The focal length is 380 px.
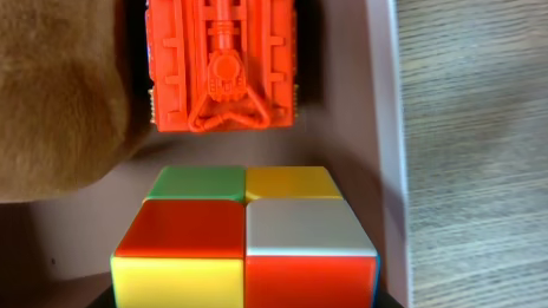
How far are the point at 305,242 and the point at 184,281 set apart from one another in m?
0.024

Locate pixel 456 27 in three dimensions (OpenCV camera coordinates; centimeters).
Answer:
(9.4, -6.5, 20.3)

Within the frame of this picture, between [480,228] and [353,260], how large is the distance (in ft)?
0.621

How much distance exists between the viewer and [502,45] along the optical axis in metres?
0.210

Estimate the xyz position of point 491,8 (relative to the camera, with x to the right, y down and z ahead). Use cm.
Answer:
(11.2, -7.5, 20.5)

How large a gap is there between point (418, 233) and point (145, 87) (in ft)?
0.550

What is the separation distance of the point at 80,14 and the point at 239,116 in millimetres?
55

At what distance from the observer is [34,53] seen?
99 millimetres

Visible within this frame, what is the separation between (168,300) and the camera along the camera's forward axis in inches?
2.83

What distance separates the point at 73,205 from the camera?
0.604 ft

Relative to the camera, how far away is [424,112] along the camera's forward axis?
0.209 metres

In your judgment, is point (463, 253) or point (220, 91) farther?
point (463, 253)

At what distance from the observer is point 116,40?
0.121 metres

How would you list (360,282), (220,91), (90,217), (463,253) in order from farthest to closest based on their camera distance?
1. (463,253)
2. (90,217)
3. (220,91)
4. (360,282)

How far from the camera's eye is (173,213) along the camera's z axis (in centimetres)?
8.5

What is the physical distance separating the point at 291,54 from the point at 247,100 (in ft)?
0.066

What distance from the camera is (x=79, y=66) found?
109 millimetres

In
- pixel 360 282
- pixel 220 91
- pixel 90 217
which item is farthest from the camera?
pixel 90 217

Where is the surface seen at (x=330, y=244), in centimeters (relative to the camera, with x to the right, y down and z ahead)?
(1.1, 1.7, 7.4)

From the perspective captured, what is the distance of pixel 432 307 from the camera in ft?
0.763

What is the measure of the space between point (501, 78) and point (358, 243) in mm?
183

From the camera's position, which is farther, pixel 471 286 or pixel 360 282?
pixel 471 286

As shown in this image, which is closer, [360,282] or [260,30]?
[360,282]
